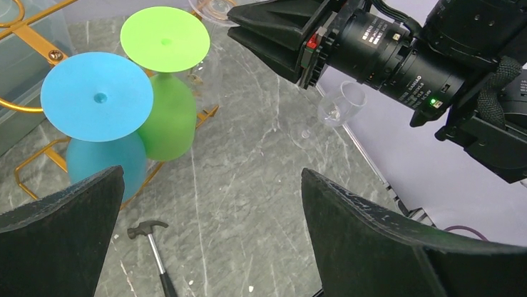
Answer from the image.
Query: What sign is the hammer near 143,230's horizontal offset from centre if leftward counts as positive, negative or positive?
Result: positive
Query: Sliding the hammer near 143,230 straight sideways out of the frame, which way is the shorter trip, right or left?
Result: left
